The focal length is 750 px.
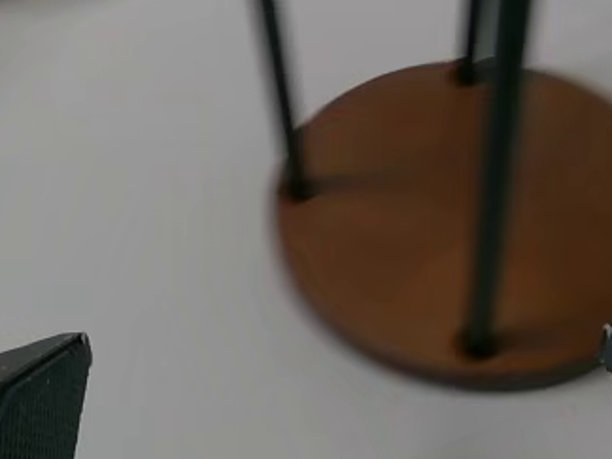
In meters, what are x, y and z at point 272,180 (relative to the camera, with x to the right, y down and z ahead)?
(-0.010, -0.014, 0.213)

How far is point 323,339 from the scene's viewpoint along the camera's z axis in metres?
0.181

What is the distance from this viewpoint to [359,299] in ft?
0.592

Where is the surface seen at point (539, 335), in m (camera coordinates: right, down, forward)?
(0.052, 0.024, 0.169)

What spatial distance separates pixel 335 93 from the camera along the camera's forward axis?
0.223 meters

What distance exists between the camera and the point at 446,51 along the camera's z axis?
0.750 ft

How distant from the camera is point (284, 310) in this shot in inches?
7.36

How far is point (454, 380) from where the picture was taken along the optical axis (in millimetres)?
168

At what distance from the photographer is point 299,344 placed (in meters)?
0.180

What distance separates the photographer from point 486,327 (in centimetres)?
16.2

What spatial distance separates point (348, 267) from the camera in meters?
0.187

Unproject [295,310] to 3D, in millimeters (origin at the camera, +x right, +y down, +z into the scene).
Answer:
(-3, 21, 187)
